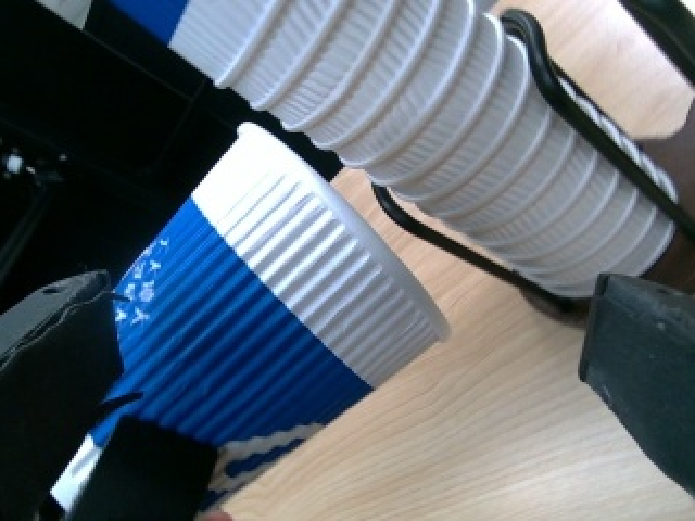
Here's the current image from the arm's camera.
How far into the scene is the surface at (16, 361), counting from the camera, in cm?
Approximately 6 cm.

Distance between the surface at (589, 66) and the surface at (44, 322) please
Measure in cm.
Approximately 37 cm.

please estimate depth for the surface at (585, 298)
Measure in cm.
Approximately 25 cm.

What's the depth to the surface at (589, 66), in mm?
Approximately 333 mm.

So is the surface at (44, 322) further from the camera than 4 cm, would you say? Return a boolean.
True

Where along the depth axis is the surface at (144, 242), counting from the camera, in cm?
Approximately 134 cm.

